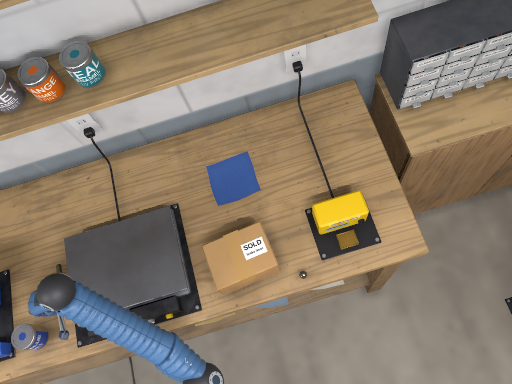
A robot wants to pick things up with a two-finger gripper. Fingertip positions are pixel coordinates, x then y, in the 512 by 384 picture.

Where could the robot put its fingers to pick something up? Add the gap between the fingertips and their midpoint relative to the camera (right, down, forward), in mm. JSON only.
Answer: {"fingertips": [[65, 73], [96, 51]], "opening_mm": 90, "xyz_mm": [-419, -310, 1082]}

